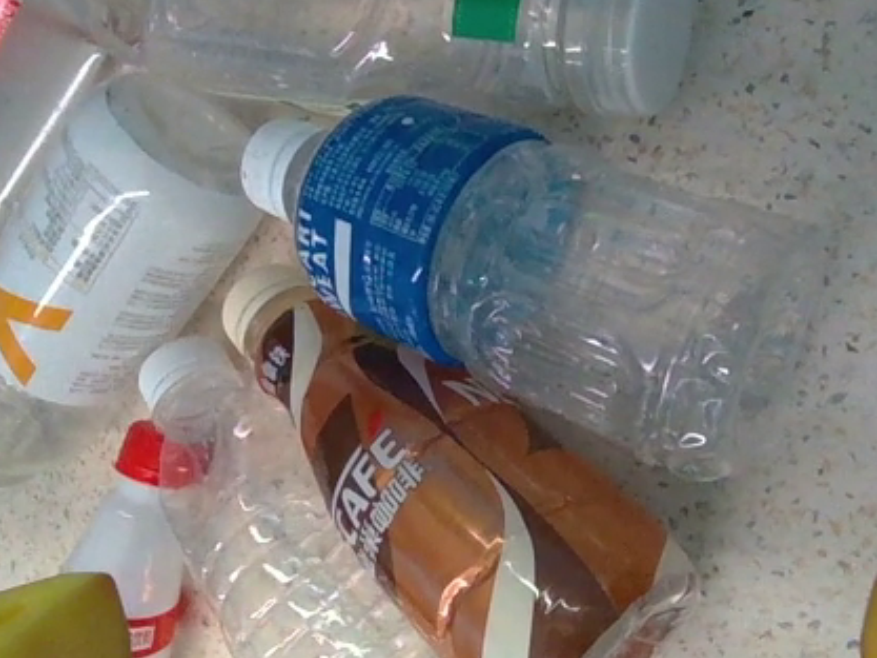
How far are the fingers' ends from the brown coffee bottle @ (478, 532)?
Close to 0.09 meters.

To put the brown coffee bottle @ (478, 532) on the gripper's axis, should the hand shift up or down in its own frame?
Go down.

